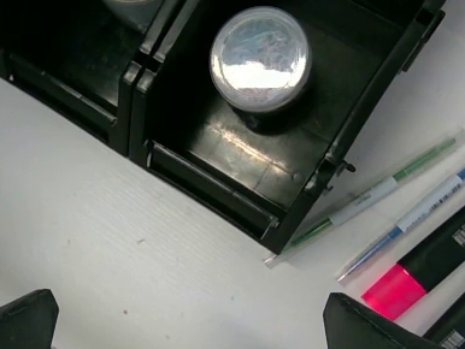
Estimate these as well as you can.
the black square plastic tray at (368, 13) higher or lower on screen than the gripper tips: higher
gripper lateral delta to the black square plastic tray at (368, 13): right: 11.2 centimeters
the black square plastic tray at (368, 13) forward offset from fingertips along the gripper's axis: 23.6 centimeters
